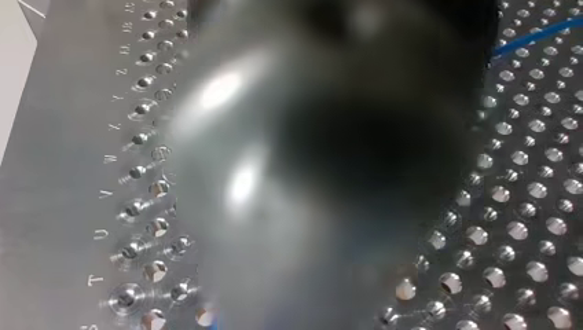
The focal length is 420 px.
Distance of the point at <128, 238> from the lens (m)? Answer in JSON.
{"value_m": 0.178}
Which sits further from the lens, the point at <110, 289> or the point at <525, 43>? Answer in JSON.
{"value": "point at <525, 43>"}
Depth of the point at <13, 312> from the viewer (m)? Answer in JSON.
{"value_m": 0.158}
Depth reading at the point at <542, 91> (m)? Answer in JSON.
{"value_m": 0.246}
